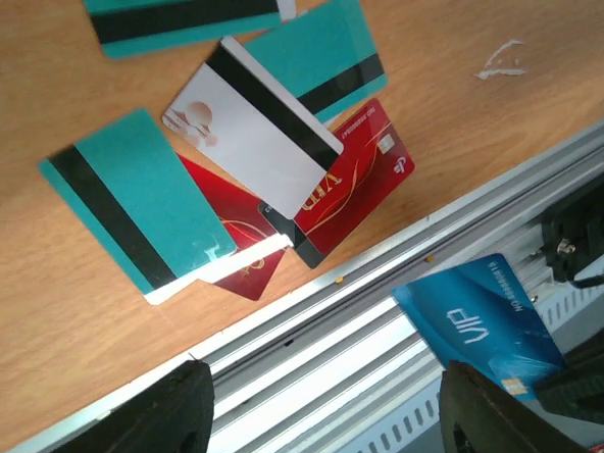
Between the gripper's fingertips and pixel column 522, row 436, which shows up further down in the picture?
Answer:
pixel column 522, row 436
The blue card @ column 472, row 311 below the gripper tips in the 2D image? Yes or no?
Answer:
no
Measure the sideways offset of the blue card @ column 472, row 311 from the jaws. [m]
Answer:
right 0.061 m
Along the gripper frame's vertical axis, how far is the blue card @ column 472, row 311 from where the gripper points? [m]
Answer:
down 0.028 m
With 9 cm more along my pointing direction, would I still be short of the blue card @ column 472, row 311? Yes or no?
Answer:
no
